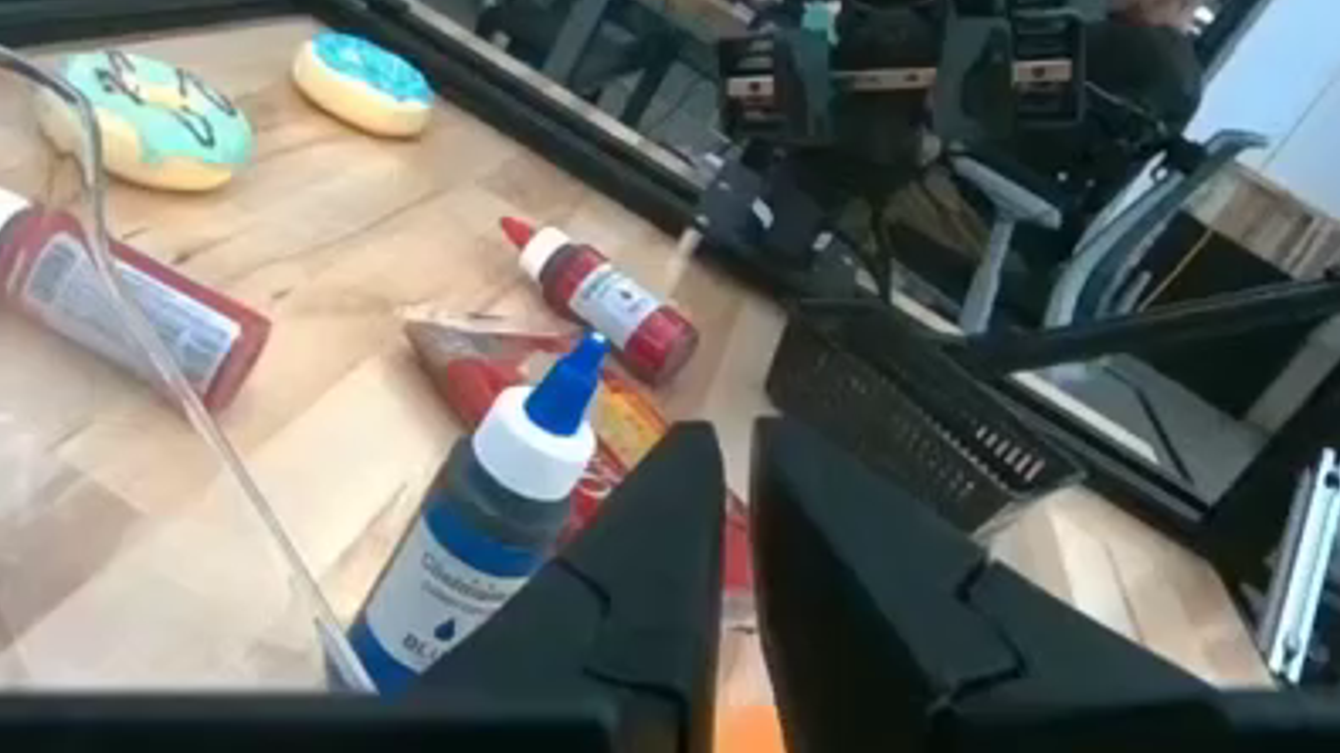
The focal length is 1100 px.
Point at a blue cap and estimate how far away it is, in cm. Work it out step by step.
Position in the image: (558, 398)
Endpoints: (544, 426), (603, 338)
Size in the image = sqrt((603 - 544)^2 + (426 - 338)^2) = 106 px
Actual size ≈ 2.6 cm
Distance = focal length * actual size / size in the image = 1100 * 2.6 / 106 = 27.0 cm
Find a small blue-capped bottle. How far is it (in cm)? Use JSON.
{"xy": [490, 524], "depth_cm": 26.8}
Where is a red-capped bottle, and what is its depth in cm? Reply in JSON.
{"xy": [588, 290], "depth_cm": 54.7}
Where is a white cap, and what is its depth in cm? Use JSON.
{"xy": [1, 205], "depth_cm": 35.0}
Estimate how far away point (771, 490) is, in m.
0.092
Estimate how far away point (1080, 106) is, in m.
0.550
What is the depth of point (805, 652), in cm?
8.4
